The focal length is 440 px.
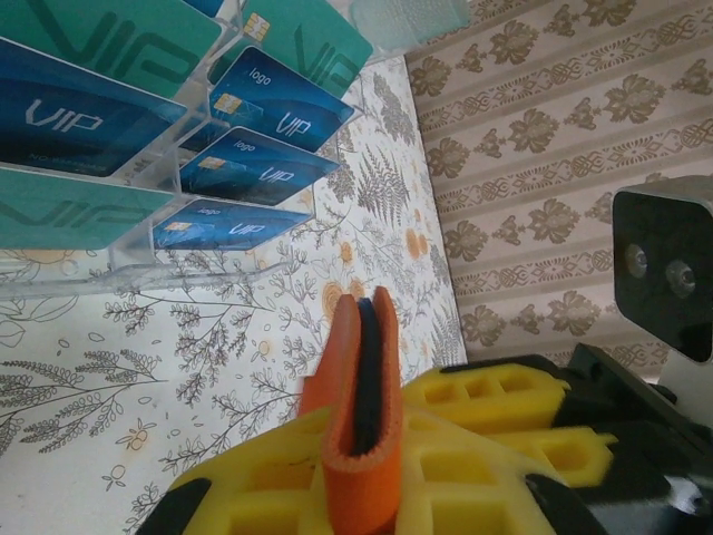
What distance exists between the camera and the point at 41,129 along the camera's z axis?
0.450ft

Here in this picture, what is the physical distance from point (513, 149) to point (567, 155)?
7.9 cm

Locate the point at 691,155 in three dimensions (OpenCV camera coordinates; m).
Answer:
(0.436, -0.148, 0.565)

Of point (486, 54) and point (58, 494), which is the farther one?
point (486, 54)

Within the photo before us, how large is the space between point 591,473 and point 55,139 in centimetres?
18.5

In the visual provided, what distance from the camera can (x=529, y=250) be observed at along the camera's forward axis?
0.664 meters

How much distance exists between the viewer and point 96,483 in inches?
6.87

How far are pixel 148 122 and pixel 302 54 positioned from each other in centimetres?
8.5

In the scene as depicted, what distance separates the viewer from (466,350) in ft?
2.347

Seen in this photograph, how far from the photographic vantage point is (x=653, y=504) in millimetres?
89

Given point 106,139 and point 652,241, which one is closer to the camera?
point 652,241

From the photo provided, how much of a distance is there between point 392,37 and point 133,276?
0.336 metres

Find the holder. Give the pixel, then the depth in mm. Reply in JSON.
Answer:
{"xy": [139, 259], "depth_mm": 202}

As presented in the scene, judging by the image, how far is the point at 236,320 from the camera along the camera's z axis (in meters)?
0.260

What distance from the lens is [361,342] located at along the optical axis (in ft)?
0.279

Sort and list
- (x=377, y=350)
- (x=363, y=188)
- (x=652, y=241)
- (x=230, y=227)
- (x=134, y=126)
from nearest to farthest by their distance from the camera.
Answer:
(x=377, y=350)
(x=652, y=241)
(x=134, y=126)
(x=230, y=227)
(x=363, y=188)

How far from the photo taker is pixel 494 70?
0.678 m

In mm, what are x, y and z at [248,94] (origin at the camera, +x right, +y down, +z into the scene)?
(-47, -74, 183)
